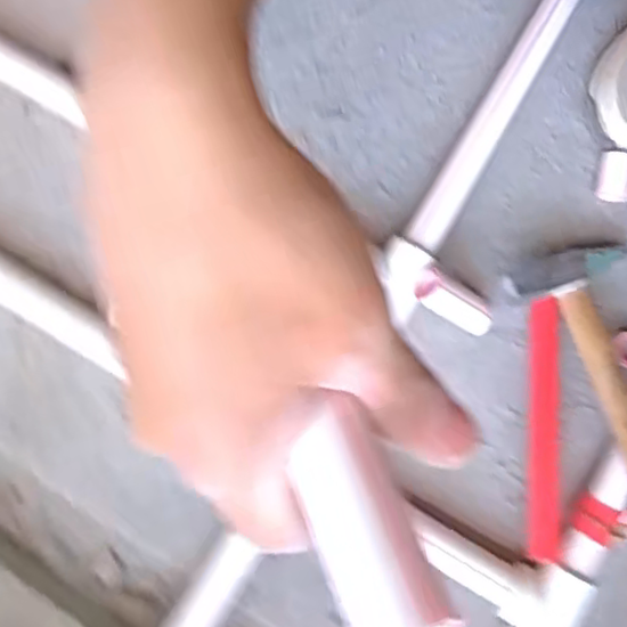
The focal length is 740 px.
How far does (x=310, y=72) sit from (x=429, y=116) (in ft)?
0.33

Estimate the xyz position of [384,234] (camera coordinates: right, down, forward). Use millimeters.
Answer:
(53, -59, 544)

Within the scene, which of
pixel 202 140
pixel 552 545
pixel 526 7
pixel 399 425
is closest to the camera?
pixel 202 140

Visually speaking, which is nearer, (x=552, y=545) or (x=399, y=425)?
(x=399, y=425)

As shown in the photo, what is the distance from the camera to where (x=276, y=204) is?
0.612 ft

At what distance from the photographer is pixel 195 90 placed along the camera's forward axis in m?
0.18

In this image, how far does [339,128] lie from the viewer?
22.21 inches

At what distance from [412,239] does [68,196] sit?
0.26m

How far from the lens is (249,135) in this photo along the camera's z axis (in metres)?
0.18

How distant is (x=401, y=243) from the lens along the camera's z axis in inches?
20.34

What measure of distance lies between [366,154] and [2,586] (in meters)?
0.39

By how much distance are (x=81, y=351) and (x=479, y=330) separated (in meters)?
0.27

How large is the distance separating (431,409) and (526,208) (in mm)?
357

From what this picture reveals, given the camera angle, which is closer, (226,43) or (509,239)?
(226,43)

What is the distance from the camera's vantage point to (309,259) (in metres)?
0.19

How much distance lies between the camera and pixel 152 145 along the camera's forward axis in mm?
182

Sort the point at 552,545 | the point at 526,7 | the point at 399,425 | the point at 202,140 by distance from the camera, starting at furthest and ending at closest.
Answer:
the point at 526,7 → the point at 552,545 → the point at 399,425 → the point at 202,140

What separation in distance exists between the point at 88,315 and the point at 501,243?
0.30 metres

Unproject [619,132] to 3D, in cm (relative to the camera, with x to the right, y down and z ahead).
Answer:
(22.4, -13.2, 50.3)

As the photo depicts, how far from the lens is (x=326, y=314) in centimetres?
19.2

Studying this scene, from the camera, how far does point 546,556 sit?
1.610 ft

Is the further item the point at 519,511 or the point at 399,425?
the point at 519,511

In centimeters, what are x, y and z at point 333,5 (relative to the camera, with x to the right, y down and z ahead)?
(1.4, -24.4, 56.2)
